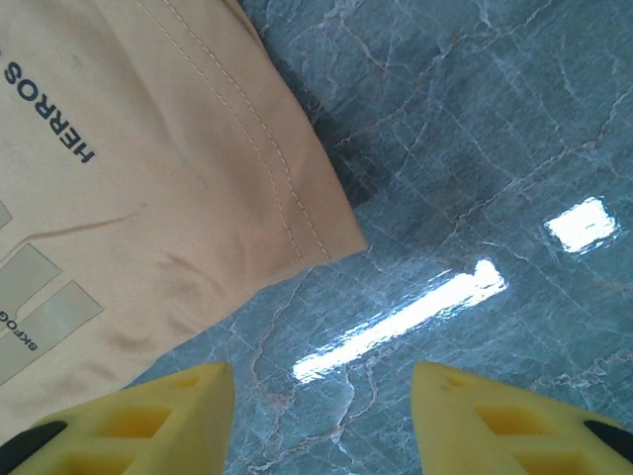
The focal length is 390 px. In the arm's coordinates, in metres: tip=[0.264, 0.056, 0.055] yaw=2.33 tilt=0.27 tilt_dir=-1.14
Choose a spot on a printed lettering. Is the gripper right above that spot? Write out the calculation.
Printed lettering: pixel (25, 83)
Where the gripper would land: (353, 295)
Gap right in the image: about -0.114 m
Gap up in the image: about 0.068 m
Image right, in the arm's axes = (cos(yaw), sin(yaw)) = (cos(2.33), sin(2.33)) = (-0.688, 0.725)
Image up, in the arm's axes = (-sin(yaw), cos(yaw)) = (-0.725, -0.688)
Move = gap right * image right + gap up * image up = -0.114 * (-0.688, 0.725) + 0.068 * (-0.725, -0.688) = (0.029, -0.129) m
Goal = tip + move = (0.264, 0.056) + (0.029, -0.129) = (0.293, -0.073) m
Length of the move = sqrt(0.029^2 + (-0.129)^2) = 0.132 m
Lined up (within 0.02 m)? 0.132 >= 0.02, so no
